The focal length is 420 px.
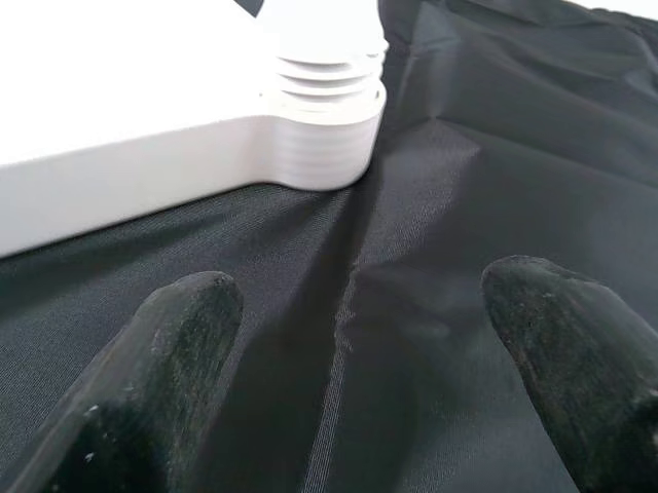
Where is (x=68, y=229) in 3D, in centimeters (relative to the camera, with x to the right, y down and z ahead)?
(-9.3, -0.4, 14.7)

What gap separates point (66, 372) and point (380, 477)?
0.307ft

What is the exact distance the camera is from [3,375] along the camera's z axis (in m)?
0.118

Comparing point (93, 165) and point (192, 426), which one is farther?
point (93, 165)

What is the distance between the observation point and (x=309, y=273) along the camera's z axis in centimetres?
15.5

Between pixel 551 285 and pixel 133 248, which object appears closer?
pixel 551 285

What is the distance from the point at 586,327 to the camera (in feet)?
0.218

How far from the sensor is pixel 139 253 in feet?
0.498

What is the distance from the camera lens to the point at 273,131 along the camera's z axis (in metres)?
0.156

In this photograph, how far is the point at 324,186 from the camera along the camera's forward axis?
6.98 inches

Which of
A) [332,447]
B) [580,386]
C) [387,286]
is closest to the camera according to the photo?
[580,386]

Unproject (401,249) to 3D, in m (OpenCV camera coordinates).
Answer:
(0.029, 0.003, 0.164)

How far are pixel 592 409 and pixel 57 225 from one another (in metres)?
0.161

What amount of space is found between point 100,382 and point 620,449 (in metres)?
0.074

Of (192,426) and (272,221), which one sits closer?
(192,426)

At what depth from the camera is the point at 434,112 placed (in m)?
0.224

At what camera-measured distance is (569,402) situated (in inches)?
2.75

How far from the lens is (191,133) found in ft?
0.466

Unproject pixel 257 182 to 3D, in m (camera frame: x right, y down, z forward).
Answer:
(-0.030, -0.025, 0.177)

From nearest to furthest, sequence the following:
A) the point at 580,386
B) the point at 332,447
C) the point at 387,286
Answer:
the point at 580,386
the point at 332,447
the point at 387,286

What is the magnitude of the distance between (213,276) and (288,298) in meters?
0.060

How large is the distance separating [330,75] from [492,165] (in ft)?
0.317

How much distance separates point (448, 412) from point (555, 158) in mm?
144
